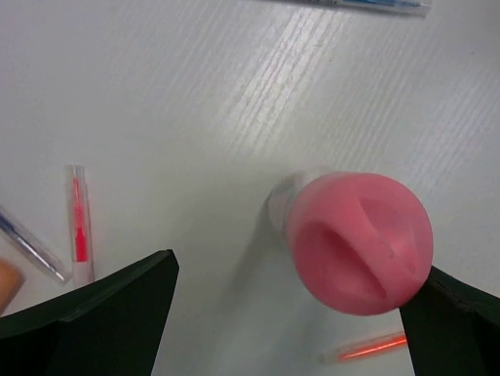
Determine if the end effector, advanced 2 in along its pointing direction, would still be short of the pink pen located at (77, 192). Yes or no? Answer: Yes.
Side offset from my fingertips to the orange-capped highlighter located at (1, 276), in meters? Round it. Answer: Close to 0.15 m left.
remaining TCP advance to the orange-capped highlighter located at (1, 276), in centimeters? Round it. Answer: Something like 2 cm.
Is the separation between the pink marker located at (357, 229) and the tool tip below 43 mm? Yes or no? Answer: No.
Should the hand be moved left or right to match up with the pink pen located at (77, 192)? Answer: The pink pen located at (77, 192)? left.
